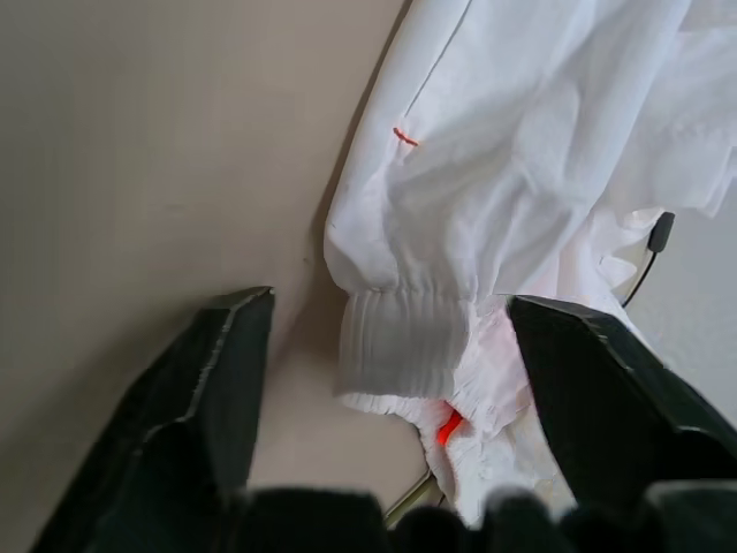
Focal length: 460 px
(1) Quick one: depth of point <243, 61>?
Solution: 8.6 cm
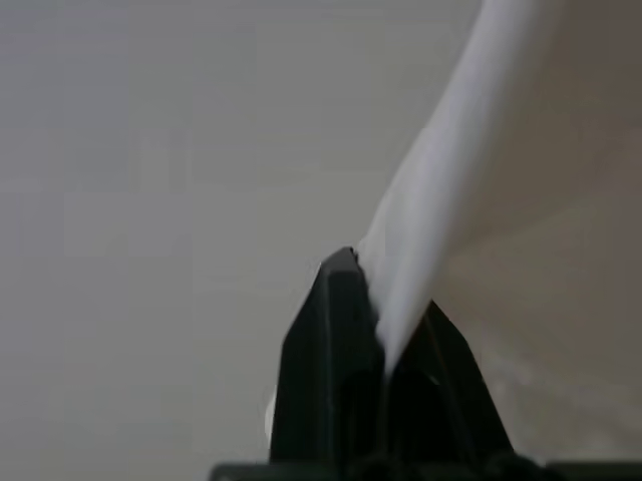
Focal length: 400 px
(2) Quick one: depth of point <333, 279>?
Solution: 7.2 cm
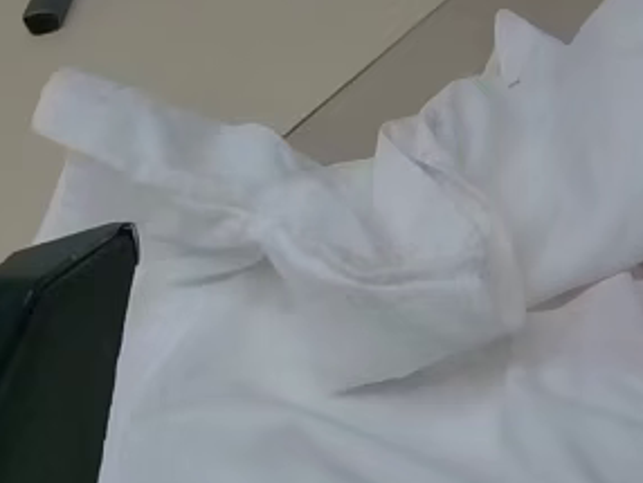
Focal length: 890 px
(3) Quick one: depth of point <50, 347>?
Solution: 7.7 cm
